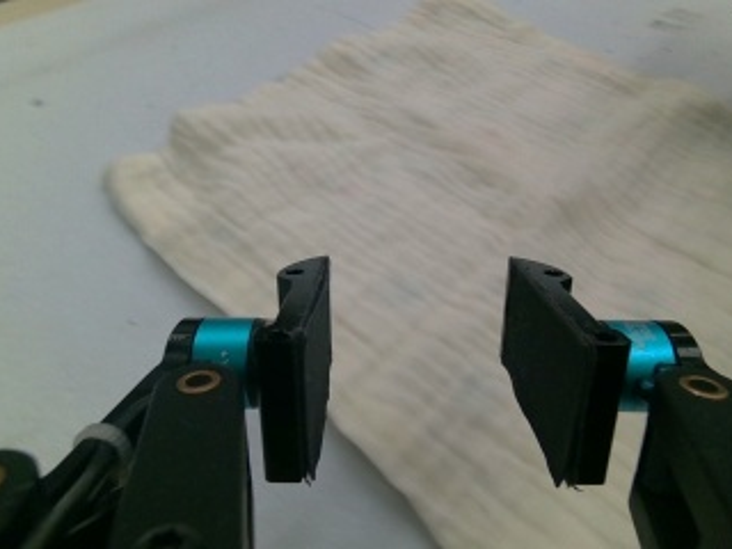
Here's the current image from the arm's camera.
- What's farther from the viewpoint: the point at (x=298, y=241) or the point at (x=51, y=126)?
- The point at (x=51, y=126).
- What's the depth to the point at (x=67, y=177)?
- 220 millimeters.
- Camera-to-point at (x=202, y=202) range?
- 216 millimeters.
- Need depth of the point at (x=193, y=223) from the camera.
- 208 millimeters.
